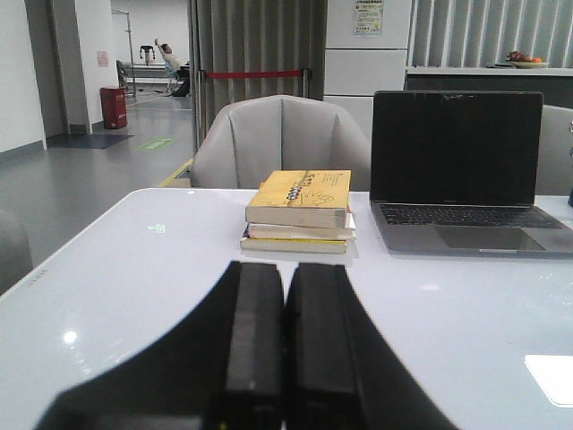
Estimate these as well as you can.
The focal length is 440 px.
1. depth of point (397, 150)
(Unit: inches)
Estimated at 32 inches.
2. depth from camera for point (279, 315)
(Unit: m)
0.09 metres.
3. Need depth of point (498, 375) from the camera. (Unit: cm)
Depth: 39 centimetres.
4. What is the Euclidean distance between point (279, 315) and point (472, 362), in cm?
About 38 centimetres apart.
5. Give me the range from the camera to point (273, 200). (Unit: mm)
653 millimetres from the camera.
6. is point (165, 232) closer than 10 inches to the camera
no
